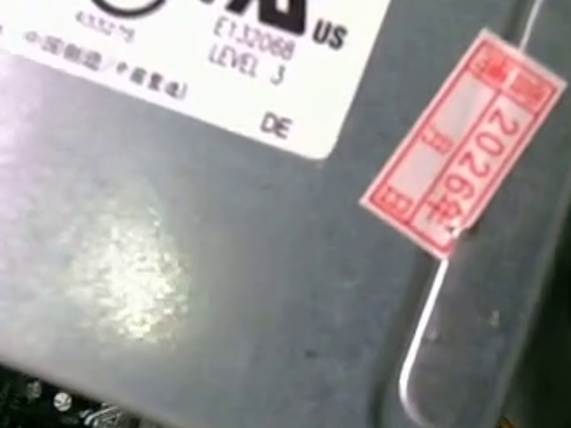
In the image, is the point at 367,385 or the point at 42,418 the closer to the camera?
the point at 367,385

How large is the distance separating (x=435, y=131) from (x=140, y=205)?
2.0 centimetres

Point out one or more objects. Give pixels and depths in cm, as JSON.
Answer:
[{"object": "silver power supply", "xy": [152, 121], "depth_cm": 4.7}]

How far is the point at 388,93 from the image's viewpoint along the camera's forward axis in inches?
1.83

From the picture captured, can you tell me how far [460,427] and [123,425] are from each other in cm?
15.5

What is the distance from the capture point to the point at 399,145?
0.046 metres

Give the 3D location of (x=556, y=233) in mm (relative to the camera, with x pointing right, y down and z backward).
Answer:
(18, 1, -44)

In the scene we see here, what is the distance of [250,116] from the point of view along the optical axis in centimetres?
4.7

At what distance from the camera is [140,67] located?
48 mm

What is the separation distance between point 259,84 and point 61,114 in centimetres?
1.3

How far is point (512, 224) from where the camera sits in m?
0.044

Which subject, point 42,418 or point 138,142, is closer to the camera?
point 138,142

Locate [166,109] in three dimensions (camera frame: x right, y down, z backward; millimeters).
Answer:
(-8, -7, -47)

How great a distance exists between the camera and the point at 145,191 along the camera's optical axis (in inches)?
1.80

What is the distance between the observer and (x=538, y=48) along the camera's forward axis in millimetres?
47

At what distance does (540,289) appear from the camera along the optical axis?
43 mm

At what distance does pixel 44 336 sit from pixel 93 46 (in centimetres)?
1.9

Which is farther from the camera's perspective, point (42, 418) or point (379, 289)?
point (42, 418)
